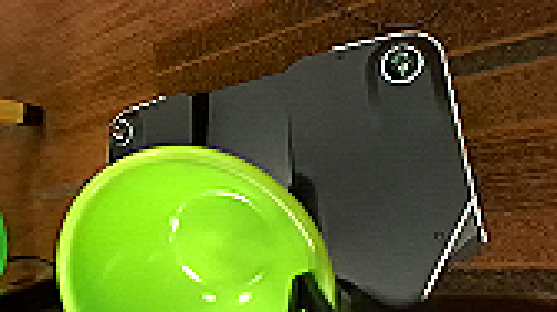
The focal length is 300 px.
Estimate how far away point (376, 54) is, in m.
0.428
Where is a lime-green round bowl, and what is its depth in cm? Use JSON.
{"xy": [190, 237], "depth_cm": 16.5}
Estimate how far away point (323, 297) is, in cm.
11.6
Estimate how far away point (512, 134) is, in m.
0.584
